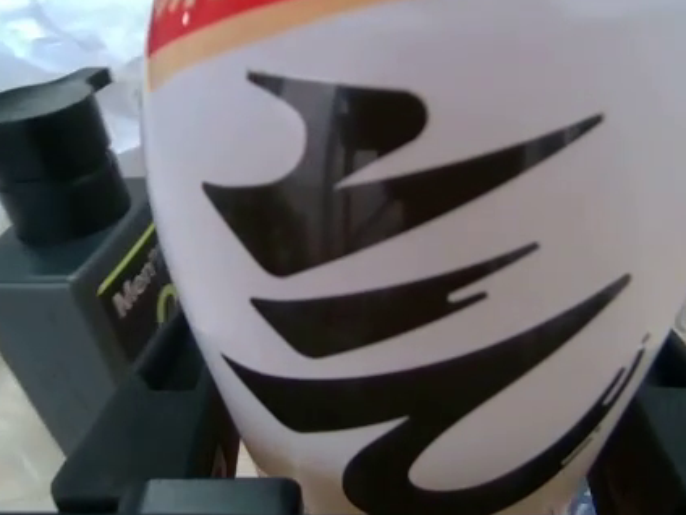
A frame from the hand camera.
**Question:** Camera distance of the spot at (62, 65)? No need to be exact.
**Answer:** 19 cm.

**Question:** Depth of the spot at (96, 334) from the viewer? No need to be exact.
**Answer:** 15 cm.

**Question:** What's the z-distance of the spot at (62, 250) from the camera? No need to be exact.
**Answer:** 15 cm.

**Question:** how far the spot at (96, 334) from the spot at (102, 162)
No need to be exact.
**Answer:** 5 cm.

**Question:** Quick one: depth of the spot at (102, 162)? No need to be exact.
**Answer:** 15 cm.

**Question:** how far away is the spot at (44, 337) from the camera in this shot
No need to be exact.
**Answer:** 14 cm.

**Question:** how far the spot at (62, 65) from the spot at (44, 337)
No need to be exact.
**Answer:** 10 cm.

